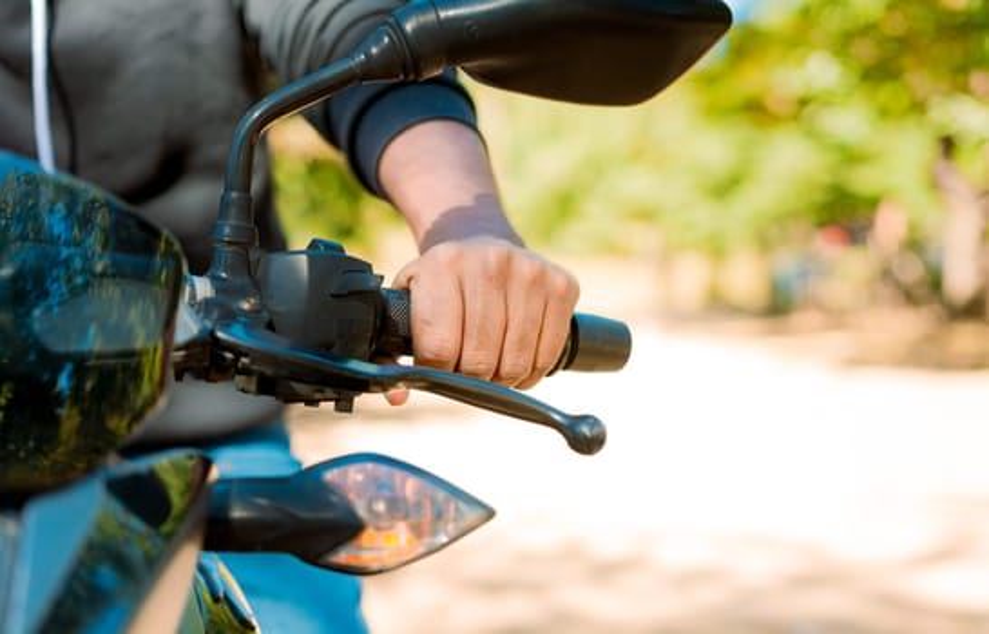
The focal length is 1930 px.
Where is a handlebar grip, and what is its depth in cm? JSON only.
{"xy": [575, 357], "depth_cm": 100.6}
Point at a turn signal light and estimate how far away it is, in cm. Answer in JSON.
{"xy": [397, 513], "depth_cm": 75.6}
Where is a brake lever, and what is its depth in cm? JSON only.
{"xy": [395, 375], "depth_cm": 75.5}
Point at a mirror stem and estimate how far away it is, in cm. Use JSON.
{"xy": [285, 104], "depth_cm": 83.9}
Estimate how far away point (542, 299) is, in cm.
95.2
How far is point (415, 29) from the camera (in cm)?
85.1
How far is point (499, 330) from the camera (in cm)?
93.7
